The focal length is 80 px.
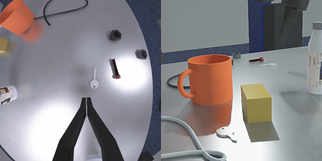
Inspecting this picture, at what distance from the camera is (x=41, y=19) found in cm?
16.2

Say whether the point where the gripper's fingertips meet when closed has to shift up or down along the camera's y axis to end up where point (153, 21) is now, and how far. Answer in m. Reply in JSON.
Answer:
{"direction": "up", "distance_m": 1.270}

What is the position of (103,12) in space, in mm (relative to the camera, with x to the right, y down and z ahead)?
(59, -188, 157)

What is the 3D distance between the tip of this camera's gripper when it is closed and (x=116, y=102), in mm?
109

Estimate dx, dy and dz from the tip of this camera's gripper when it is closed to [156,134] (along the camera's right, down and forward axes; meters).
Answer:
(2.039, 1.481, 0.957)

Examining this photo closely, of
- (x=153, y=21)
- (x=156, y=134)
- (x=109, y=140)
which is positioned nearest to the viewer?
(x=109, y=140)

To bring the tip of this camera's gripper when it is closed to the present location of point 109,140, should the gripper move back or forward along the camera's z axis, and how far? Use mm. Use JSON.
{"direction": "back", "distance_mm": 64}

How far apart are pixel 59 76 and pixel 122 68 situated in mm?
151

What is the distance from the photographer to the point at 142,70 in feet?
0.564

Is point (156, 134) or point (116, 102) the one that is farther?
point (156, 134)

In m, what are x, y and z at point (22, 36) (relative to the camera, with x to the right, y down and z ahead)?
(-0.174, -0.127, 0.167)

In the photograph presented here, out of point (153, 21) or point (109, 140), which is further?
point (153, 21)

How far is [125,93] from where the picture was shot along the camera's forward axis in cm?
17.9

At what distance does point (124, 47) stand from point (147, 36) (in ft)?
4.577

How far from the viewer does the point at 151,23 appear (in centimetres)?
81.4

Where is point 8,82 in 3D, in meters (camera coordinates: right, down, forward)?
(-0.229, 0.007, 0.181)

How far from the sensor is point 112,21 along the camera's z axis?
160 mm

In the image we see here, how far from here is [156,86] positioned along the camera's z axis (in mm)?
939

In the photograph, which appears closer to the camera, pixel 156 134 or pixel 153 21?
pixel 153 21

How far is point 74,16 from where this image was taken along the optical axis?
0.161 m

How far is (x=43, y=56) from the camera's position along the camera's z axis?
17.3 cm

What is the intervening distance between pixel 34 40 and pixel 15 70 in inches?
3.97

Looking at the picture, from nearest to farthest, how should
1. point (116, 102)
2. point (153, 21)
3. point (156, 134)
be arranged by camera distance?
point (116, 102) < point (153, 21) < point (156, 134)

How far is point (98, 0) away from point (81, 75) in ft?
0.795

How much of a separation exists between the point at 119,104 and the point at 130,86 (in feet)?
0.185

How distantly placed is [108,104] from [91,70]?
0.092 m

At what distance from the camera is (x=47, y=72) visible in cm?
17.6
